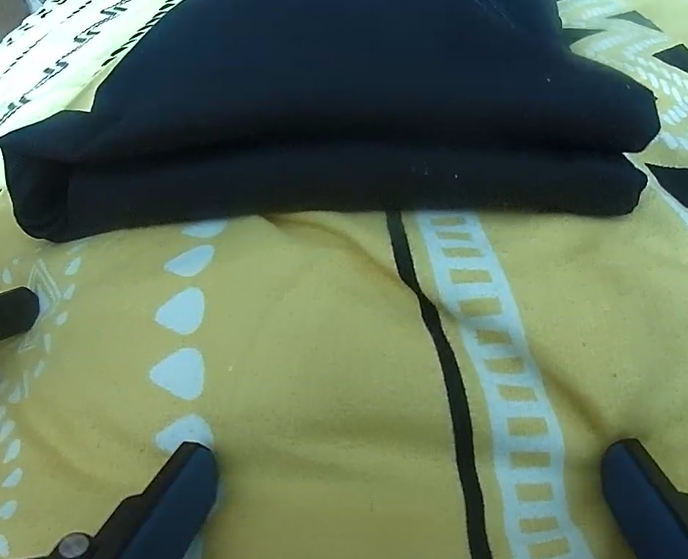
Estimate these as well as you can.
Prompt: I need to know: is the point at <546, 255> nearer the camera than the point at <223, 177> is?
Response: yes

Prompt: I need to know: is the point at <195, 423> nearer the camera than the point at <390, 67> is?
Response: yes

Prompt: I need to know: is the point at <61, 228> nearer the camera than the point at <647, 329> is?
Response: no

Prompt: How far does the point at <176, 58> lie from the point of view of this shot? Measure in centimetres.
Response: About 17.1 centimetres from the camera.

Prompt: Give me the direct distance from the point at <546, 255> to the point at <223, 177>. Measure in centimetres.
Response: I get 9.8 centimetres.

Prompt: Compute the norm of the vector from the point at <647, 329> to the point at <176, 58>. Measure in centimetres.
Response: About 20.0 centimetres apart.

